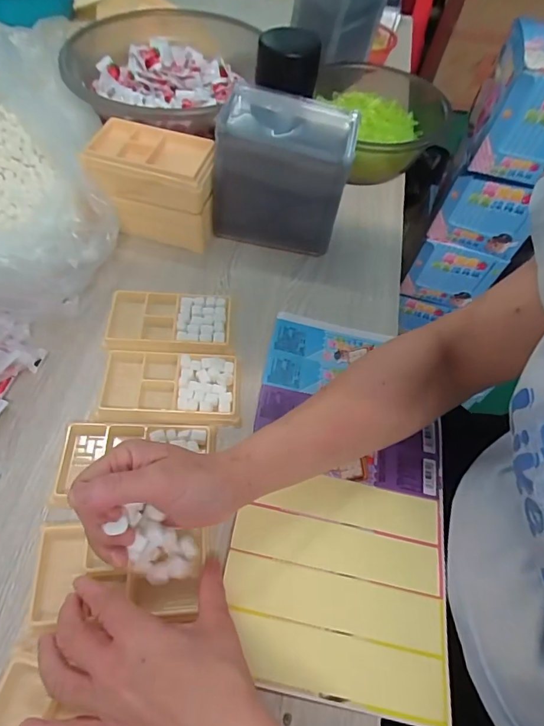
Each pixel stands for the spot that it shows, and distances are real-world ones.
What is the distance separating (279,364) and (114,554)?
0.243 metres

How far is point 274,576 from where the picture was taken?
0.337m

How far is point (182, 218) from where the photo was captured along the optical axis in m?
0.507

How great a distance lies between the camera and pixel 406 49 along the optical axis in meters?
1.121

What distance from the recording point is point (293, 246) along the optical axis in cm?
55.4

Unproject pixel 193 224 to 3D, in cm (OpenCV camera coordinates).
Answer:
(-9.2, -15.7, 50.9)

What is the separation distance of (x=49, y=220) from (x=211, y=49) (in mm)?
468

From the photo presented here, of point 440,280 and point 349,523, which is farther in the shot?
point 440,280

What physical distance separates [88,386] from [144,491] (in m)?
0.198

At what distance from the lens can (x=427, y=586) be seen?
35.1cm

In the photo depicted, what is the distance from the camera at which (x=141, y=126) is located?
19.96 inches

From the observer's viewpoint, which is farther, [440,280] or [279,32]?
[440,280]

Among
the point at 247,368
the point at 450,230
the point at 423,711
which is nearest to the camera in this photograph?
the point at 423,711

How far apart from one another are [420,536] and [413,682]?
10.5 centimetres

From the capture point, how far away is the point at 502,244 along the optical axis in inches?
30.56

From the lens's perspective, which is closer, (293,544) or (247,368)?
(293,544)

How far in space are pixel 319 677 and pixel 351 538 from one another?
0.332 ft

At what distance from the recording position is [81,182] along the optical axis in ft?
1.683

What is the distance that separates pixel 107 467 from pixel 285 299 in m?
0.295

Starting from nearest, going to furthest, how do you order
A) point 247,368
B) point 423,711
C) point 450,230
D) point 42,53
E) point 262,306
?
point 423,711
point 247,368
point 262,306
point 42,53
point 450,230

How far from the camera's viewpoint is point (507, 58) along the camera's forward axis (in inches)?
25.74

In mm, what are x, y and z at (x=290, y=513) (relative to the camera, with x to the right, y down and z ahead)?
(14, 127, 365)

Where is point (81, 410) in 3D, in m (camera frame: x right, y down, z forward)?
(-0.182, 0.046, 0.406)
